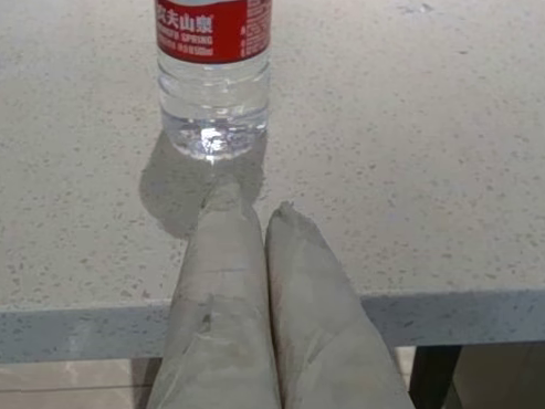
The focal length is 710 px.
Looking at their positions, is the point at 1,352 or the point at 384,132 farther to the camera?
the point at 384,132

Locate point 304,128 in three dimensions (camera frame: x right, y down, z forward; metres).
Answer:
(0.016, -0.041, 0.410)

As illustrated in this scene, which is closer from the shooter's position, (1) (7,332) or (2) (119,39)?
(1) (7,332)

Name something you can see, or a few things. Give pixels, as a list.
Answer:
- water bottle (213, 11)

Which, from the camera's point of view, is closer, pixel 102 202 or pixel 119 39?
pixel 102 202

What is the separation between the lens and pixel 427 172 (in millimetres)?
381

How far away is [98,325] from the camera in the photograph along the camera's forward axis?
0.30 m

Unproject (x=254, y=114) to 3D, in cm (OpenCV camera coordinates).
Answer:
(-1.1, -4.7, 38.6)

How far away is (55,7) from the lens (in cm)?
51.7

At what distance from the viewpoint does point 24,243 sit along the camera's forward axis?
32.6cm

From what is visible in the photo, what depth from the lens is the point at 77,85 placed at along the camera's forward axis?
0.43 meters

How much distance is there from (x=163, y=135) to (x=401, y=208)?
13.8 cm

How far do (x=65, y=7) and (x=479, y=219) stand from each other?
333 millimetres

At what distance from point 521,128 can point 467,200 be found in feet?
0.26

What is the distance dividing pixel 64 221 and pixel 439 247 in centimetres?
17.7

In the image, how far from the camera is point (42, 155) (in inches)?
14.92

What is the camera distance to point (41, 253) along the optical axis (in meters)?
0.32

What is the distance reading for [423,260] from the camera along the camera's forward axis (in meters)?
0.33
